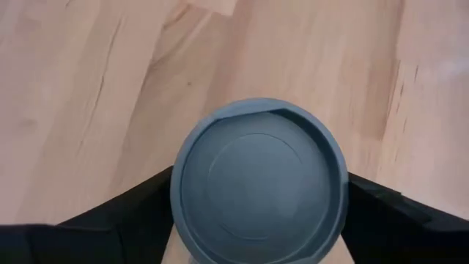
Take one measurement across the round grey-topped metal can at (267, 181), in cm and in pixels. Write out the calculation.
Real size ≈ 6.4 cm
Edges: (171, 181), (348, 181)
Size in the image = 348 − 171 = 177 px
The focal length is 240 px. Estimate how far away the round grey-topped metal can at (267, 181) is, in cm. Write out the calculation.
Depth = focal length × real size ÷ size in the image = 240 × 6.4 ÷ 177 = 8.7 cm
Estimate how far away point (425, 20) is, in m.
0.203
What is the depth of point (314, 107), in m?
0.178
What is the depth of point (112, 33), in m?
0.165
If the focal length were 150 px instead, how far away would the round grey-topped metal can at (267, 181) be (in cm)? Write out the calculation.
Depth = focal length × real size ÷ size in the image = 150 × 6.4 ÷ 177 = 5.4 cm
